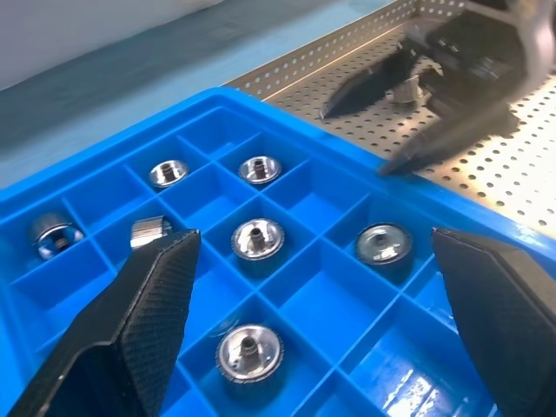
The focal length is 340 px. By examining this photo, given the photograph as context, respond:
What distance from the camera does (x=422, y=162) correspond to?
0.598ft

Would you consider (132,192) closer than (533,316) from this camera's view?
No

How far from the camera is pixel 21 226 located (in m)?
0.236

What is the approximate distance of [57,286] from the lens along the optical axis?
0.719ft

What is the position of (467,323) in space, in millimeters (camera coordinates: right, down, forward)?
(46, 27, 82)

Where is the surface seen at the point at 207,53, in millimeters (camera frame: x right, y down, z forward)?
(-110, -247, 522)

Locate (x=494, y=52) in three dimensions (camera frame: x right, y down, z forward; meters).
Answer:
(0.109, -0.081, 0.169)

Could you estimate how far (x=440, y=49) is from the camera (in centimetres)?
18.8

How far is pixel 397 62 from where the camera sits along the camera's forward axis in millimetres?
213

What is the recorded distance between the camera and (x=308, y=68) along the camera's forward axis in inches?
17.36

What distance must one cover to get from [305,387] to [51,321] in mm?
163

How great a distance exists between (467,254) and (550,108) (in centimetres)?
37.0

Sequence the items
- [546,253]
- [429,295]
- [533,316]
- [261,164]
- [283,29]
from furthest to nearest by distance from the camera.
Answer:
[283,29] → [261,164] → [429,295] → [546,253] → [533,316]

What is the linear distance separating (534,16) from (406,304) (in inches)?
5.79

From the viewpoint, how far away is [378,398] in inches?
6.63

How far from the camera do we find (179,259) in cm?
8.5

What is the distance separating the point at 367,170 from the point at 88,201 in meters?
0.211

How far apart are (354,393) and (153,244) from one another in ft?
0.391

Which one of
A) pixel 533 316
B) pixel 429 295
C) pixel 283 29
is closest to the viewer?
pixel 533 316

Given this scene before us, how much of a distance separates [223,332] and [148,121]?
0.644 feet

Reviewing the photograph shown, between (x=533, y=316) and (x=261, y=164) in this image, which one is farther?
(x=261, y=164)

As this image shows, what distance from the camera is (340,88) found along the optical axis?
0.723 feet

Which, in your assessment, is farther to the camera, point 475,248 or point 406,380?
point 406,380
